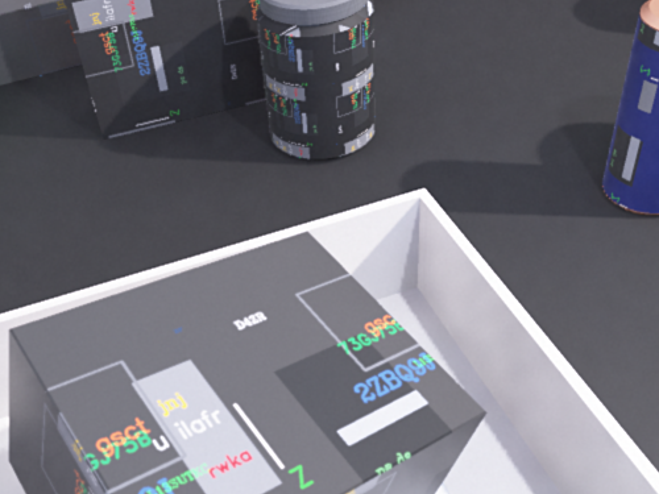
Compute the norm of the vector from the point at [272, 275] to the jar @ [318, 58]. Answer: 24.9 cm
What's the additional depth of the point at [322, 88] compared with the point at [86, 405]? Answer: 29.4 cm
Depth estimate for the jar @ [318, 58], please. Answer: 54.8 cm
Under 16 cm from the camera, the box @ [232, 418]? Answer yes or no. Answer: No
Estimate how far from the lens the point at [645, 95] is. Answer: 49.5 cm
Looking at this photo, what's the depth of the point at [199, 303]? Answer: 31.9 cm
